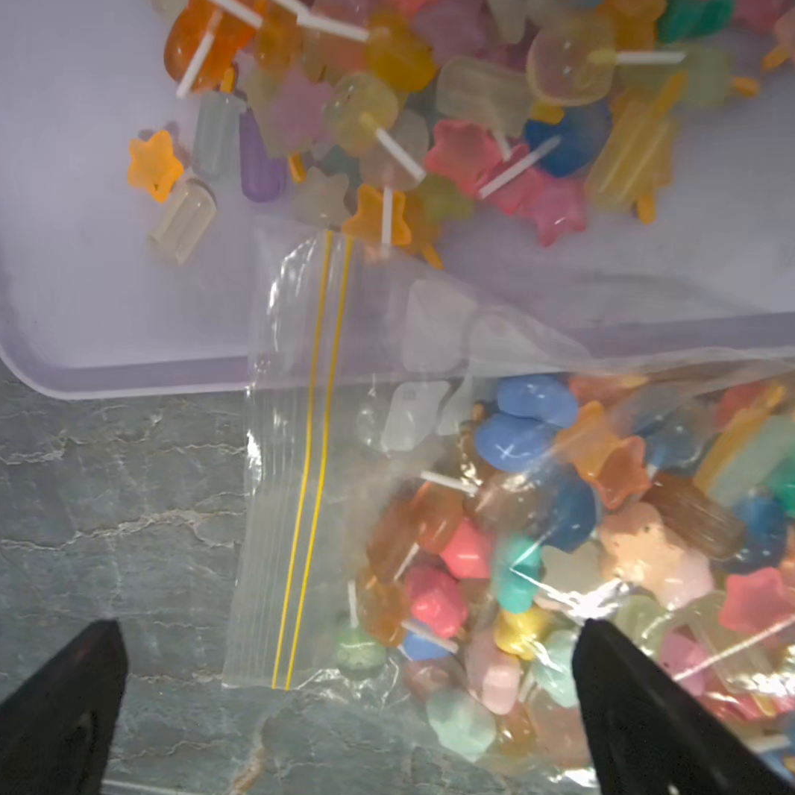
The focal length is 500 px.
Q: Hey, is the lilac tray at (60, 259) within 0.1 meters of your fingertips right now?
A: no
